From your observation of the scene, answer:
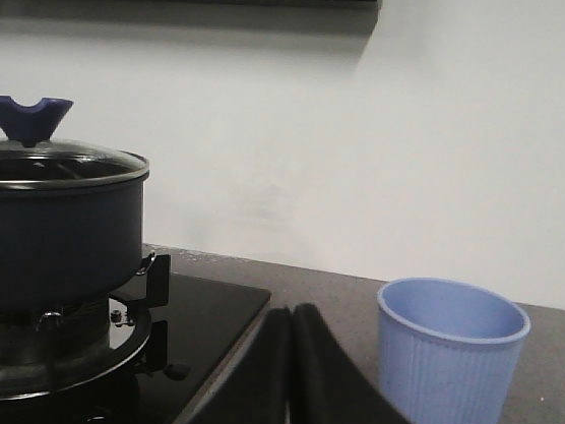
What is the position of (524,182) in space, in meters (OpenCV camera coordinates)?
(0.267, -0.032, 0.544)

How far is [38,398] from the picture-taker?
334 mm

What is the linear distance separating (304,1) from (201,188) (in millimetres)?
259

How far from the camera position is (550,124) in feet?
1.724

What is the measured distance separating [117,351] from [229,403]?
343mm

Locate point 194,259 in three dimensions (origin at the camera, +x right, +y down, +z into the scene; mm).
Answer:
(-108, 59, 614)

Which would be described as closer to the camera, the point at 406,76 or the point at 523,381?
the point at 523,381

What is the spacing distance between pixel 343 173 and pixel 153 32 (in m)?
0.286

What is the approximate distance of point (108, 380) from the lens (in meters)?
0.359

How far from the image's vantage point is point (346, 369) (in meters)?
0.084

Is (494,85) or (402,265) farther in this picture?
(402,265)

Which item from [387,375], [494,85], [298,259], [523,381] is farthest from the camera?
[298,259]

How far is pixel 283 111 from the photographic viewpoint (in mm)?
591

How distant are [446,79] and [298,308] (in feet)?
1.624

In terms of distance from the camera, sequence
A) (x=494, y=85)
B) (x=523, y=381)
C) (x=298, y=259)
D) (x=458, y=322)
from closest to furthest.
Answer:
(x=458, y=322)
(x=523, y=381)
(x=494, y=85)
(x=298, y=259)

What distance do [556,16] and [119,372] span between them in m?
0.524

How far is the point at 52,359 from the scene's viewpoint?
35.7 centimetres

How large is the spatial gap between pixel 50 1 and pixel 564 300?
71.2 cm

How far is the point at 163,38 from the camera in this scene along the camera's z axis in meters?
0.607

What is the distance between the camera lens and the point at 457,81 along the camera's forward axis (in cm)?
53.9

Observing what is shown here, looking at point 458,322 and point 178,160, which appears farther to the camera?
point 178,160

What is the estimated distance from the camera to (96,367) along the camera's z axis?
14.42 inches

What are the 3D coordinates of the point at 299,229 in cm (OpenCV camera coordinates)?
(2.1, 2.1, 61.8)
